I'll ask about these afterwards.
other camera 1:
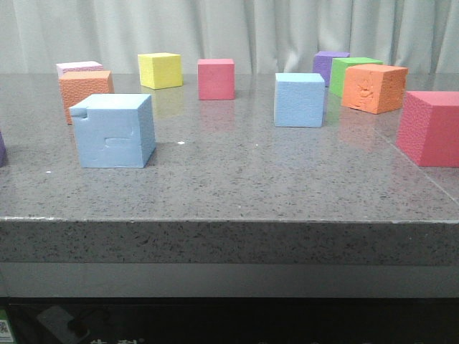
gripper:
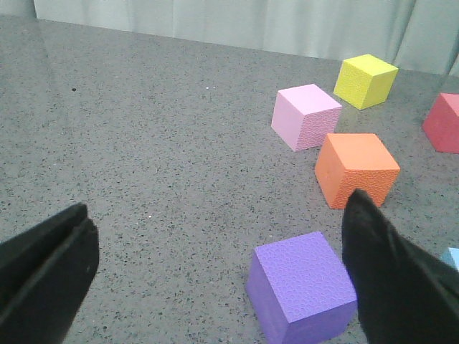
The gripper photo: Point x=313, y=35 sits 69 cm from the camera.
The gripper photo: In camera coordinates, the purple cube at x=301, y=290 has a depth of 25 cm.
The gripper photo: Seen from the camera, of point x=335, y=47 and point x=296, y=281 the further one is point x=335, y=47.
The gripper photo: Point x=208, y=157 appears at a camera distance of 44 cm.
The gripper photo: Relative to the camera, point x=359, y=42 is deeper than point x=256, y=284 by 40 cm.
